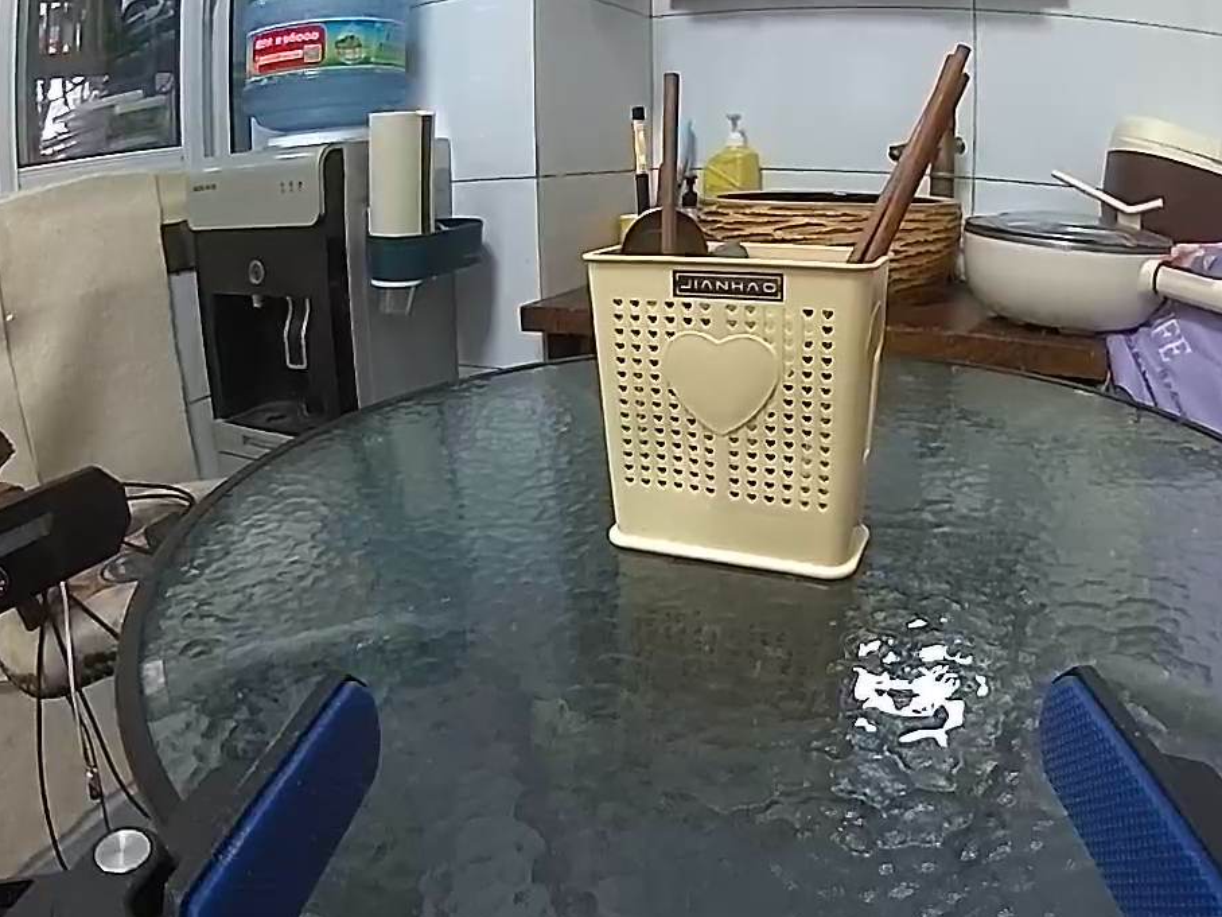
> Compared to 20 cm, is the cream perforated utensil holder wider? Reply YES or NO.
NO.
